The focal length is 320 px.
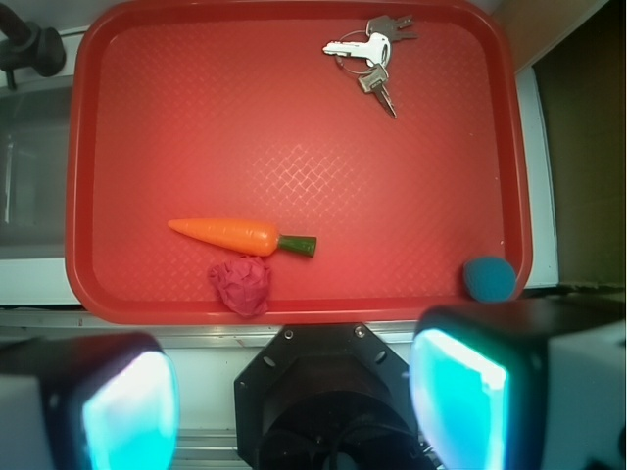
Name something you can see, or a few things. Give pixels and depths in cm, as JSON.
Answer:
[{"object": "toy carrot", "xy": [239, 236], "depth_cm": 26.4}, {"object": "keys", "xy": [366, 55], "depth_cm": 29.2}, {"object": "red paper", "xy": [239, 283], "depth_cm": 24.5}, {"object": "blue ball", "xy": [488, 277], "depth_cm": 26.1}, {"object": "tray", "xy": [294, 117], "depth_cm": 29.3}]

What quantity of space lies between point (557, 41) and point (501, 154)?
0.10 metres

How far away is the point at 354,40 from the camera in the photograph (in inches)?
11.73

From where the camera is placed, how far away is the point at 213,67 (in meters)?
0.29

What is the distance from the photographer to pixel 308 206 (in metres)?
0.29

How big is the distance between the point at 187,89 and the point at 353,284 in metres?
0.23

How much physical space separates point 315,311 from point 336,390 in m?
0.08

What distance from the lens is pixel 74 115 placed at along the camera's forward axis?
0.28 metres

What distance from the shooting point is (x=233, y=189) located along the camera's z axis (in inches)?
11.35

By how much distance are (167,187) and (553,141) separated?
0.37m

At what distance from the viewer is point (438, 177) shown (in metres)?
0.29

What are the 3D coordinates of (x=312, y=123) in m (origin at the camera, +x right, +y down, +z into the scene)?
(0.013, -0.106, 0.293)

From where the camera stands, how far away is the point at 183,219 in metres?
0.27

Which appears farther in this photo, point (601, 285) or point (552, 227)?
point (552, 227)

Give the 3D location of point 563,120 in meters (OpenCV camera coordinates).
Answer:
(0.253, -0.113, 0.284)

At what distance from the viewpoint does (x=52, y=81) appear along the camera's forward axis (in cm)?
29.3
